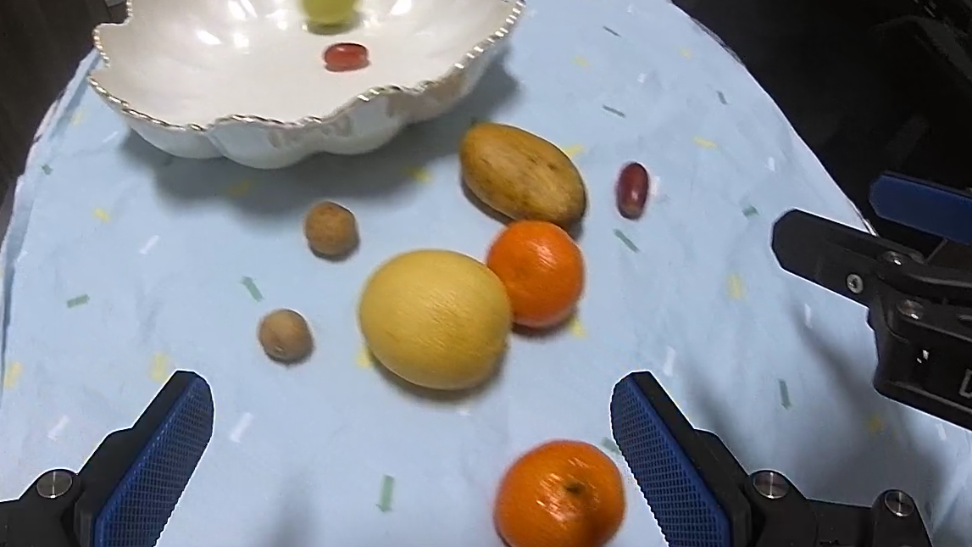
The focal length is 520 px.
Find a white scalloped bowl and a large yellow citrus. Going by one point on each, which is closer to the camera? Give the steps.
White scalloped bowl: at (213, 67), depth ≈ 35.6 cm
Large yellow citrus: at (434, 315), depth ≈ 18.1 cm
Compare the depths: 18.1 < 35.6
Answer: large yellow citrus
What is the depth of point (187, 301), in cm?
23.8
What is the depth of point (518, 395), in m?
0.208
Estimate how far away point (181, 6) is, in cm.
35.3
